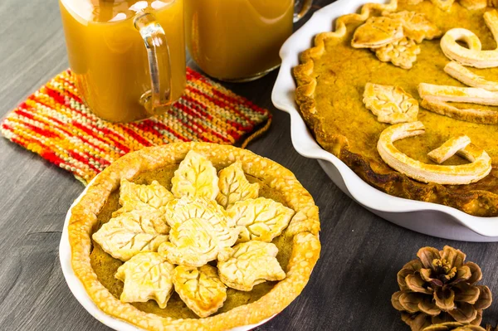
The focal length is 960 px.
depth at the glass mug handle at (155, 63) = 67.5 cm
